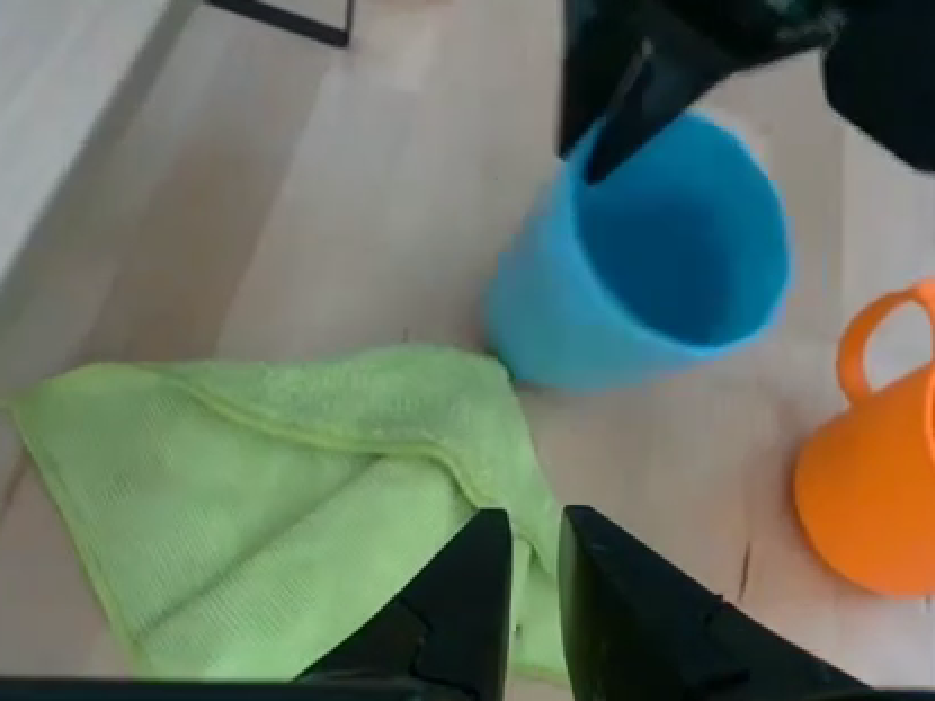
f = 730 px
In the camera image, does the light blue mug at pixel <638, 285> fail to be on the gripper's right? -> no
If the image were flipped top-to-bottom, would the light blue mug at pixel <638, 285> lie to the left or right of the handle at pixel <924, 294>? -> left
